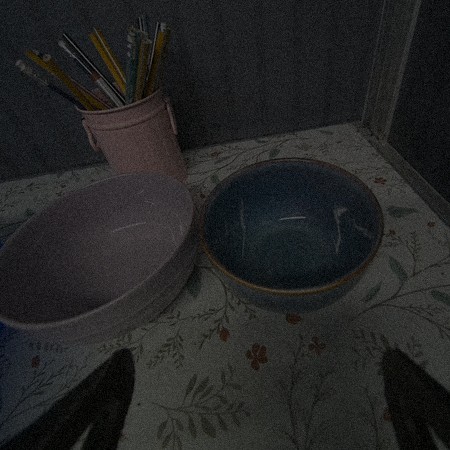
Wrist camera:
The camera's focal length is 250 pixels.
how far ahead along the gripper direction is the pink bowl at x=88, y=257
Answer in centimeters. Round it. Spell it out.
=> Sixteen centimetres
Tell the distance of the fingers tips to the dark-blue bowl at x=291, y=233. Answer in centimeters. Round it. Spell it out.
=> Eighteen centimetres
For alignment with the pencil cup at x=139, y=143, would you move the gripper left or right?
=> Left
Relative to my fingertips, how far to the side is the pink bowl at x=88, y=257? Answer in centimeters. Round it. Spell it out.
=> Seventeen centimetres left
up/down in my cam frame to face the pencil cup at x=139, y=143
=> Up
